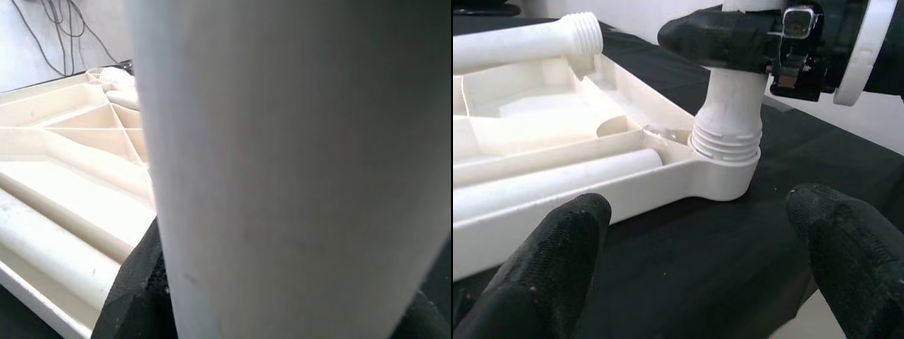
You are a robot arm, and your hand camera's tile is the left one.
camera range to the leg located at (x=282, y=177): 0.048 metres
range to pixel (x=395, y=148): 0.044 metres
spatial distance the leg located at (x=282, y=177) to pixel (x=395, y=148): 0.018 metres
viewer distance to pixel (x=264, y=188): 0.049 metres
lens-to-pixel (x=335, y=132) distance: 0.045 metres
